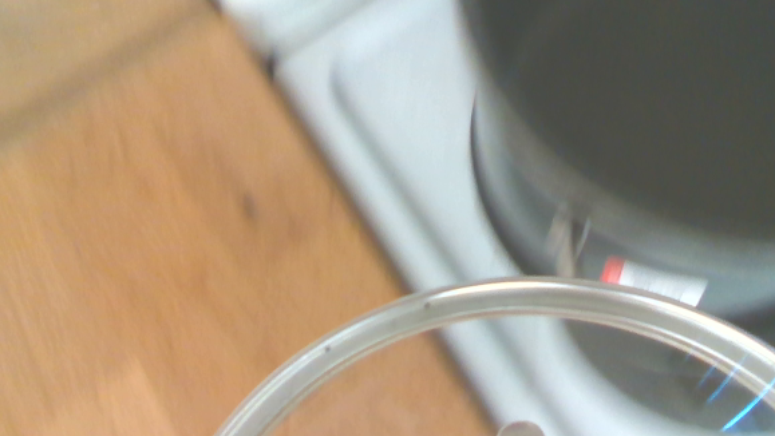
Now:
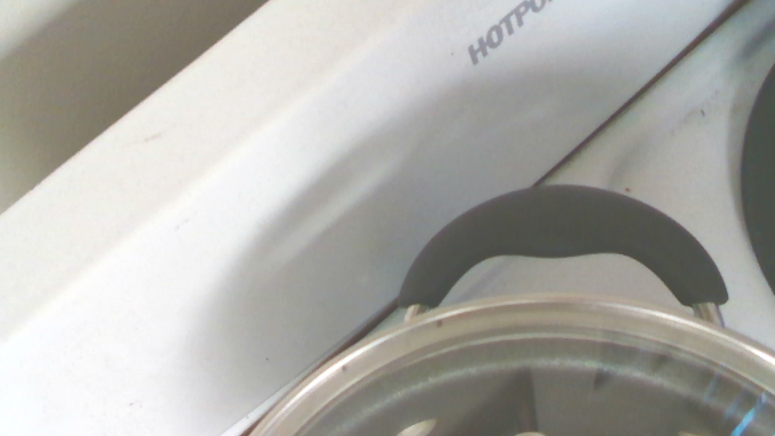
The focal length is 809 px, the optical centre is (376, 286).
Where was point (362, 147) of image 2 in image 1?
out of view
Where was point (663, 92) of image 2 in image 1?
out of view
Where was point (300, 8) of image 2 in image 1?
out of view
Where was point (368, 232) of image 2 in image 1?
out of view
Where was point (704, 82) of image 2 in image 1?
out of view
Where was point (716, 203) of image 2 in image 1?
out of view
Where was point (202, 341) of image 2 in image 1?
out of view
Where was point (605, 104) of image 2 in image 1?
out of view
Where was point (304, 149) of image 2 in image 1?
out of view
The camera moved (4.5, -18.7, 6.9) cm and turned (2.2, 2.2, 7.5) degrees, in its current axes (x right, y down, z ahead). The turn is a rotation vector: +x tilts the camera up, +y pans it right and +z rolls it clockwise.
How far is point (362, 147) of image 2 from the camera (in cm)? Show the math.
In image 1: out of view, so can't triangulate
Depth by eye ≈ 22.1 cm
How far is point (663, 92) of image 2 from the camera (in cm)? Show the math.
In image 1: out of view, so can't triangulate
Depth by eye ≈ 30.4 cm
